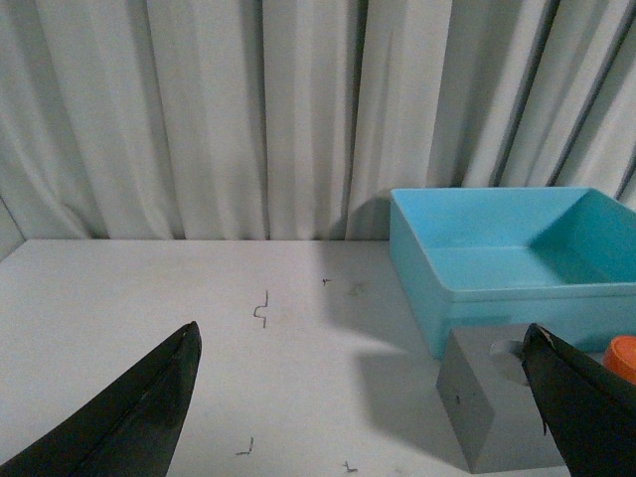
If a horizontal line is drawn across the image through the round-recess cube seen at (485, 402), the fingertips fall above it.
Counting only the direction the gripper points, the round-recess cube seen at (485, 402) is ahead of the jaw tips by 118 mm.
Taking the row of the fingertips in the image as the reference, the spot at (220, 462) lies below it.
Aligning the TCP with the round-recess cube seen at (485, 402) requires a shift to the right.
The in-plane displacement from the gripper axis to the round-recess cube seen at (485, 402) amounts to 117 mm right and 181 mm down.
